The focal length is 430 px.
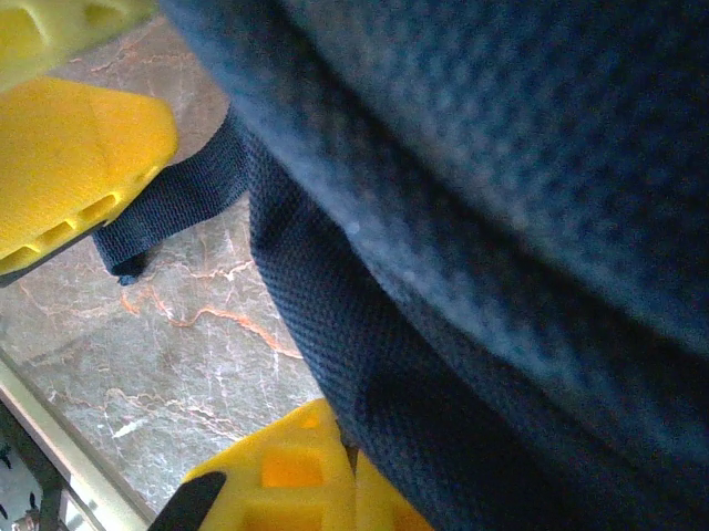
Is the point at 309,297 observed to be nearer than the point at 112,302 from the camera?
Yes

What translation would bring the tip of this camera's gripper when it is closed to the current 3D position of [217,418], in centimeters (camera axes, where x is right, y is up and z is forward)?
(-5.3, -2.4, 6.8)

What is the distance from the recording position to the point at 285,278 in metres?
0.087

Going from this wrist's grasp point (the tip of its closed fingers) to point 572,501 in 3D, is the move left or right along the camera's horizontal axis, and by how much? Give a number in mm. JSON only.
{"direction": "right", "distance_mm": 28}

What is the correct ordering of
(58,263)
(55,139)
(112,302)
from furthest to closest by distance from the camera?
(58,263) → (112,302) → (55,139)

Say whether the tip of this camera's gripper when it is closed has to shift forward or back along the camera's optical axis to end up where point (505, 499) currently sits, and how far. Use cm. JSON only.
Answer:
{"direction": "back", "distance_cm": 3.9}

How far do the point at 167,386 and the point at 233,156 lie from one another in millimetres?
101

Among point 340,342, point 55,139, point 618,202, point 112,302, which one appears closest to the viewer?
point 618,202

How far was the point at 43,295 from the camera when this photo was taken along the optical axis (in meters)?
0.227

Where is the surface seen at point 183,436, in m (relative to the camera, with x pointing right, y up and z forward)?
(-0.071, -0.071, 0.174)

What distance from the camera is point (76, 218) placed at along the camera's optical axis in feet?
0.377

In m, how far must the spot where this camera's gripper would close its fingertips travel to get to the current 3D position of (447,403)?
0.033

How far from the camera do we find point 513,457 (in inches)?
2.37

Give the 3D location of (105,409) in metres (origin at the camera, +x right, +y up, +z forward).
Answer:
(-0.121, -0.071, 0.205)

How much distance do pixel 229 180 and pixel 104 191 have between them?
0.124 feet

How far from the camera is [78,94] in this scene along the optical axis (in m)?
0.110

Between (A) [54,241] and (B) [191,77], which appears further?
(B) [191,77]

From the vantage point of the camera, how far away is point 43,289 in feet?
0.742

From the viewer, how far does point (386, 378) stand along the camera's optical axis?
2.75 inches

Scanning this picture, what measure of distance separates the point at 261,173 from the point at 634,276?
71 mm

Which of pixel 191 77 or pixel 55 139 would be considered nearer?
pixel 55 139

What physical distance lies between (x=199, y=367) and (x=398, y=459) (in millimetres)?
123

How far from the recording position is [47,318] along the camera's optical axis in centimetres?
22.8

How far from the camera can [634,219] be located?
0.156 feet

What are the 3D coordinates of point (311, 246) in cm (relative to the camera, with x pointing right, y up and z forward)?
(-1.0, 0.3, 8.8)

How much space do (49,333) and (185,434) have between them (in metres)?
0.114

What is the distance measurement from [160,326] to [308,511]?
13.8 cm
